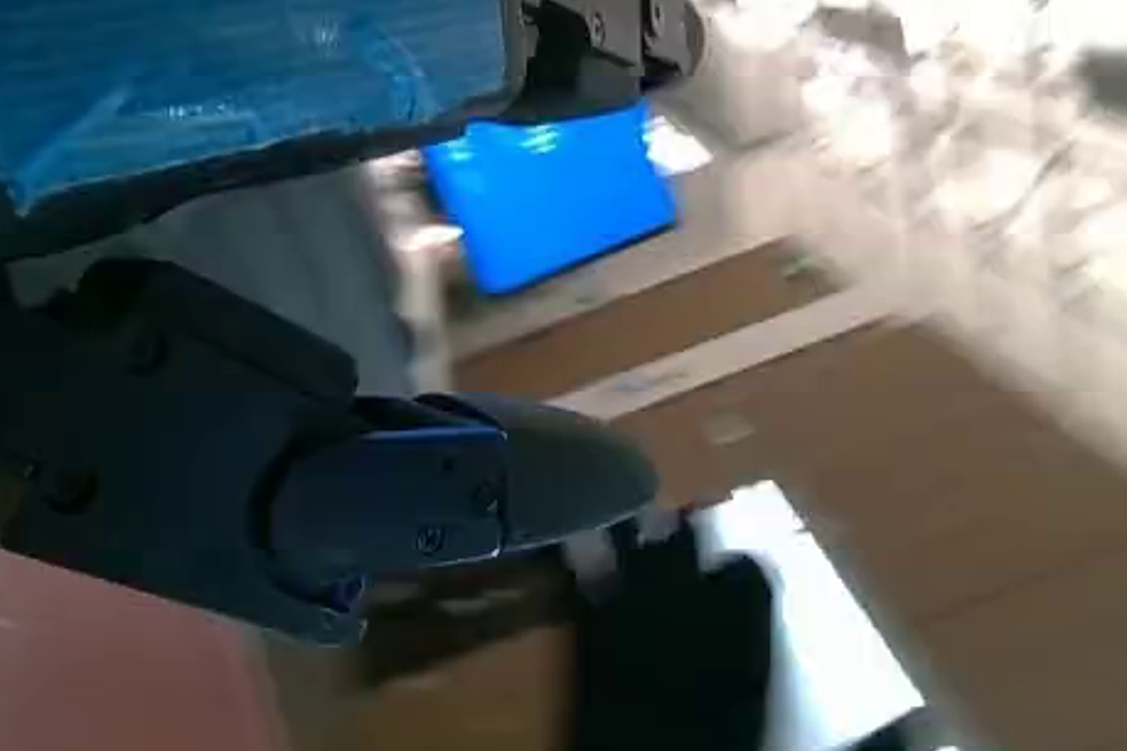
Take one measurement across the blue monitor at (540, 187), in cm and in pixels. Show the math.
True size ≈ 31.0 cm
Endpoints: (458, 221), (645, 145)
Size in the image = √((645 − 458)² + (221 − 145)²) = 202 px
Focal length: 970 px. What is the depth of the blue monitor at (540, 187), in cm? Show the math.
Depth = focal length × true size / size in the image = 970 × 31.0 / 202 = 148.9 cm
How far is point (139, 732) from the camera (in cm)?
33.7
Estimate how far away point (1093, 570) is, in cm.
268.3
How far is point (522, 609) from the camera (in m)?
3.039
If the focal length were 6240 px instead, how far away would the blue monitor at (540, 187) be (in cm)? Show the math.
Depth = focal length × true size / size in the image = 6240 × 31.0 / 202 = 957.6 cm
